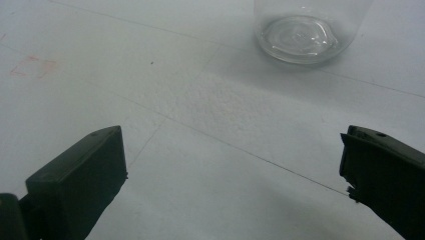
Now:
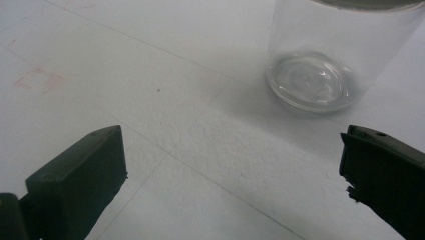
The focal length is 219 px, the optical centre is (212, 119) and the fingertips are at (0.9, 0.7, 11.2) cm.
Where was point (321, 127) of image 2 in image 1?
[313, 77]
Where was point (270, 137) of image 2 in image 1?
[264, 92]
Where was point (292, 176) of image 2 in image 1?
[288, 124]
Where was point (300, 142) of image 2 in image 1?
[294, 93]
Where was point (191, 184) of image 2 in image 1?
[191, 141]
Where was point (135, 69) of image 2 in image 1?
[127, 47]
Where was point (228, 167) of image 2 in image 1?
[225, 123]
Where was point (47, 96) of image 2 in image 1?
[43, 80]
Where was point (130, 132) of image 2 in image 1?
[127, 102]
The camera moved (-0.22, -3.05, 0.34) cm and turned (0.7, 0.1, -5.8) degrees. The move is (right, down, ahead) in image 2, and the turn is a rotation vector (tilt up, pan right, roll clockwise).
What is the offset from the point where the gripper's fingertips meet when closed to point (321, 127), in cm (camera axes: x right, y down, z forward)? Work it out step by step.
In image 1: (313, 77)
Lens distortion: small
Without the rotation = (313, 77) rotated by (-0.7, -0.1, 5.8) degrees = (316, 90)
Parallax in y = 90 - 127 = -37 px
Pixels from centre = 90 - 119 = -29 px
Depth = (focal length · move down - pixels from centre · move ahead) / parallax = (219 · (-3.05) - (-29) · 0.34) / (-37) = (-667.95 - (-9.86)) / (-37) = -658.09 / (-37) = 17.8 cm
Right of the camera = (x - centre x) · depth / focal length = (321 - 212) · 17.8 / 219 = 8.9 cm
Down from the camera = (y - centre y) · depth / focal length = (127 - 119) · 17.8 / 219 = 0.7 cm
From the fingertips = (right, down, depth) - fingertips = (8.9, 0.7, 17.8) - (0.9, 0.7, 11.2) = (8.0, 0.0, 6.6) cm
Between the fingers? no
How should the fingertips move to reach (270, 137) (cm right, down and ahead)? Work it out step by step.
In image 1: (264, 92)
Lens distortion: small
Without the rotation = (264, 92) rotated by (-0.7, -0.1, 5.8) degrees = (266, 100)
Parallax in y = 100 - 137 = -37 px
Pixels from centre = 100 - 119 = -19 px
Depth = (focal length · move down - pixels from centre · move ahead) / parallax = (219 · (-3.05) - (-19) · 0.34) / (-37) = (-667.95 - (-6.46)) / (-37) = -661.49 / (-37) = 17.9 cm
Right of the camera = (x - centre x) · depth / focal length = (270 - 212) · 17.9 / 219 = 4.7 cm
Down from the camera = (y - centre y) · depth / focal length = (137 - 119) · 17.9 / 219 = 1.5 cm
From the fingertips = (right, down, depth) - fingertips = (4.7, 1.5, 17.9) - (0.9, 0.7, 11.2) = (3.8, 0.8, 6.7) cm
Between the fingers? no
